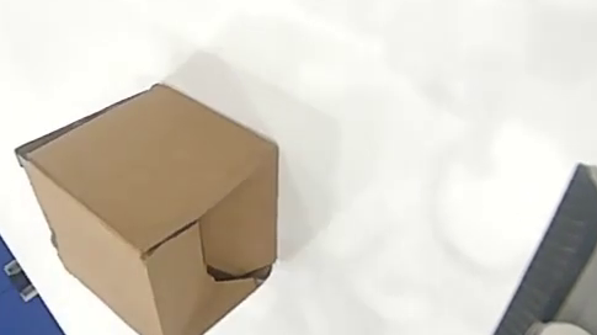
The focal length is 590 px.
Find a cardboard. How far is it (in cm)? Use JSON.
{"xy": [154, 192], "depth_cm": 24.1}
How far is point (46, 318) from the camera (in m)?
1.370
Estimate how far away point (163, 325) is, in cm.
25.6
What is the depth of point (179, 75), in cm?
28.8
